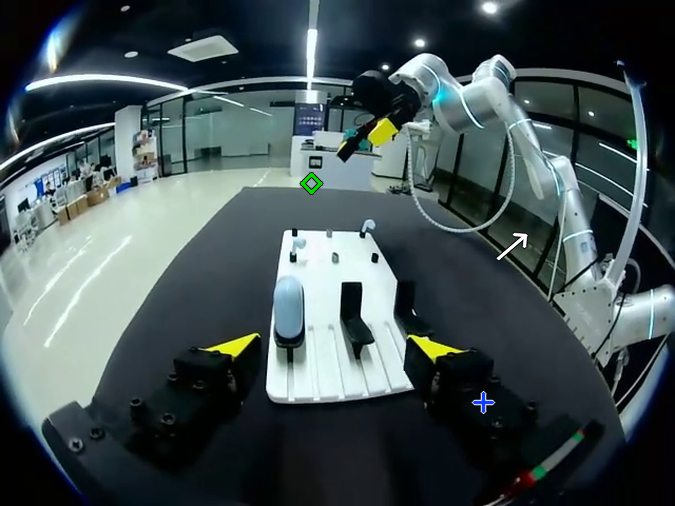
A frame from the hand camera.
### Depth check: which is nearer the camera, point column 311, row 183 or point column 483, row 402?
point column 483, row 402

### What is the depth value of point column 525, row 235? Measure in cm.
roughly 195.5 cm

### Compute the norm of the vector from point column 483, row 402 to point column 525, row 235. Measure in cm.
roughly 289.5 cm

